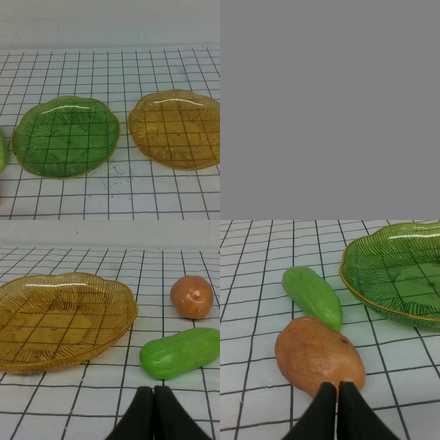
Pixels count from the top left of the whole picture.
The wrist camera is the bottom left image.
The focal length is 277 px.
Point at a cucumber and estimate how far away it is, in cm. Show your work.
Location: (183, 352)
Edge pixels: (177, 333), (188, 371)
Span in pixels = √((188 - 177)² + (371 - 333)²) = 40 px
Real span ≈ 5.1 cm
Depth = focal length × real span / span in pixels = 277 × 5.1 / 40 = 35.3 cm
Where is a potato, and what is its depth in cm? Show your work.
Location: (191, 296)
Edge pixels: (170, 296), (213, 297)
Span in pixels = √((213 - 170)² + (297 - 296)²) = 43 px
Real span ≈ 6.7 cm
Depth = focal length × real span / span in pixels = 277 × 6.7 / 43 = 43.2 cm
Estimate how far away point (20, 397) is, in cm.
30.6
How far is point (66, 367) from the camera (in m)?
0.347
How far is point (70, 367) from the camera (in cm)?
34.6
